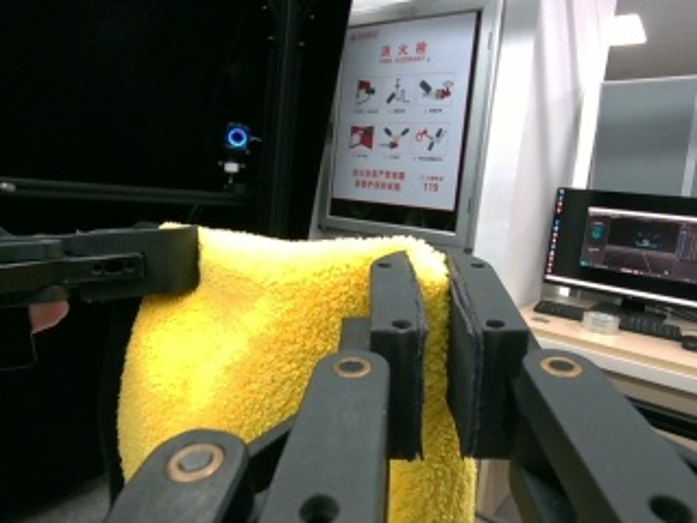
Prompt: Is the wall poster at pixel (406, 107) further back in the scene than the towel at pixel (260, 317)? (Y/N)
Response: Y

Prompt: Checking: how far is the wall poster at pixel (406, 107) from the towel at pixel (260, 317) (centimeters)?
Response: About 154.1cm

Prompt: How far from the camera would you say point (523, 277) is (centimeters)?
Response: About 158.7cm

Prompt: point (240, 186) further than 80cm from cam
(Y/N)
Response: Y

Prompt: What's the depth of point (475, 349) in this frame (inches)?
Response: About 3.1in

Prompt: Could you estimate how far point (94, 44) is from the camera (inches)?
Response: About 47.8in

